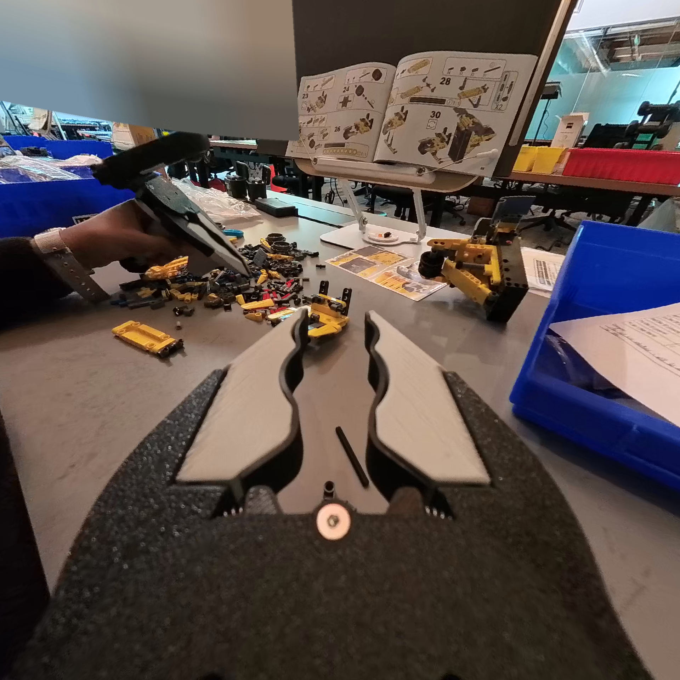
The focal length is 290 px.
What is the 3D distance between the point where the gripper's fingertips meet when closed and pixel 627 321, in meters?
0.331

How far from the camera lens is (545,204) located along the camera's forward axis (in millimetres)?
1500

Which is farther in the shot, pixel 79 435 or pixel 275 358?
pixel 79 435

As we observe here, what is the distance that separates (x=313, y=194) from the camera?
104.01 inches

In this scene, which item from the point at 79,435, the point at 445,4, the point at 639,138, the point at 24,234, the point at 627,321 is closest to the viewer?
the point at 79,435

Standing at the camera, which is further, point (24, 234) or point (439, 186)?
point (24, 234)

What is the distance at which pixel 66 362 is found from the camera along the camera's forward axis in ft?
0.886

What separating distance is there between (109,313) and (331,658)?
1.370ft

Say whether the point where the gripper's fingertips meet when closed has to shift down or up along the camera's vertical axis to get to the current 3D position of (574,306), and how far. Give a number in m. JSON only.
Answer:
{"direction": "up", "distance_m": 0.031}

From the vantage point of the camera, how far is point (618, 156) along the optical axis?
117.8 cm

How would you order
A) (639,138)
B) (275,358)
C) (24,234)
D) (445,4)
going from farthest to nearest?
(639,138), (24,234), (445,4), (275,358)

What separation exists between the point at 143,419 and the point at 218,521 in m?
0.215

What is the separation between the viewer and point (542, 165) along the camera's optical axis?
1343 mm

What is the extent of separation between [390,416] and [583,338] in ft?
1.036

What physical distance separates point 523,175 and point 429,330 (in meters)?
1.469

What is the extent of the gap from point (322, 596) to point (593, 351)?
0.329 metres

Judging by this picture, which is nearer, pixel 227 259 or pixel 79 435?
pixel 79 435

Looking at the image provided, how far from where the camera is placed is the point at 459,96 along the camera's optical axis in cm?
36.4

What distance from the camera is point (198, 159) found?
0.331 metres

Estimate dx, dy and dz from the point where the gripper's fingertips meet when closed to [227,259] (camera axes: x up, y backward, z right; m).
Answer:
(0.095, -0.235, -0.153)

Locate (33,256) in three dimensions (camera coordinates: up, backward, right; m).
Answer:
(0.090, -0.305, -0.327)

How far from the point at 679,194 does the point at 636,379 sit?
1.509 meters

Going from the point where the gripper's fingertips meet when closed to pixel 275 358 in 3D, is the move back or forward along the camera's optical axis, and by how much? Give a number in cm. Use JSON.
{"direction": "back", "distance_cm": 5.4}

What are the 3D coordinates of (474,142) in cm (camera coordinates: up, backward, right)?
(25.6, -36.9, 17.3)

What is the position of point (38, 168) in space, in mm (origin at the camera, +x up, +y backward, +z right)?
(306, -510, -538)

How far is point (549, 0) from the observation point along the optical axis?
31.6 centimetres

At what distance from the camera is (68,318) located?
1.081ft
